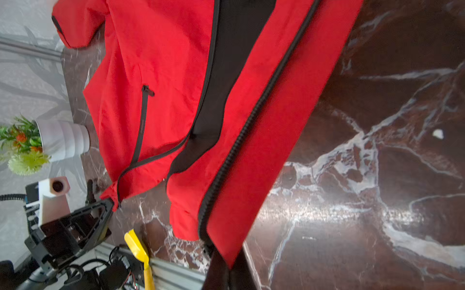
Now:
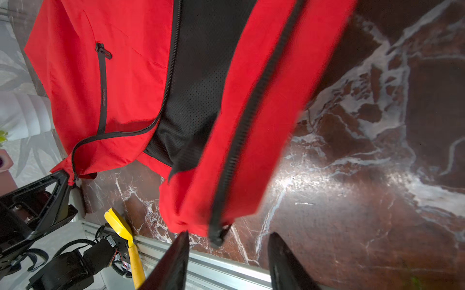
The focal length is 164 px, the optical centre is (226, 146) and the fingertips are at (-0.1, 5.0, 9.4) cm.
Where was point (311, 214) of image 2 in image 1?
[315, 247]
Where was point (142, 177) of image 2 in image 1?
[166, 204]
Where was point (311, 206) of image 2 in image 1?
[315, 241]
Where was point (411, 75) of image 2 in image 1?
[379, 154]
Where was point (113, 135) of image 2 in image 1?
[148, 161]
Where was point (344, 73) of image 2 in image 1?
[336, 146]
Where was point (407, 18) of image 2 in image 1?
[373, 120]
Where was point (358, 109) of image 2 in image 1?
[346, 171]
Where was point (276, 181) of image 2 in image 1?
[286, 218]
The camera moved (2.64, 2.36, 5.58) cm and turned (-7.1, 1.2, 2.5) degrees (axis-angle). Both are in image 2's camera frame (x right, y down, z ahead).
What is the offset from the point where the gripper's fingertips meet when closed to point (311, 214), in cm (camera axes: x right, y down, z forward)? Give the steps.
In image 1: (315, 247)
Lens distortion: small
With the camera's turn undone = (315, 247) rotated by (7.1, -1.2, -2.5) degrees = (309, 216)
Parallax in x = 309 − 311 = -2 px, too small to triangulate
Depth ≈ 15.5 cm
Right of the camera ≈ 8.0 cm
Down from the camera ≈ 6.1 cm
Offset = (right, down, depth) − fingertips = (8.0, 6.1, 15.5) − (-0.1, 5.0, 9.4) = (8.1, 1.1, 6.1) cm
Would closing now pinch that exact spot? no
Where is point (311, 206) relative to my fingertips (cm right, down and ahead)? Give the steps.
In image 1: (315, 241)
Lens distortion: small
With the camera's turn undone = (315, 241) rotated by (7.1, -1.2, -2.5) degrees = (309, 211)
Parallax in y = 211 − 206 = 5 px, too small to triangulate
Depth ≈ 15.3 cm
Right of the camera ≈ 8.0 cm
Down from the camera ≈ 5.3 cm
Offset = (right, down, depth) − fingertips = (8.0, 5.3, 15.3) − (-0.1, 5.0, 9.4) = (8.1, 0.3, 5.9) cm
Would closing now pinch that exact spot? no
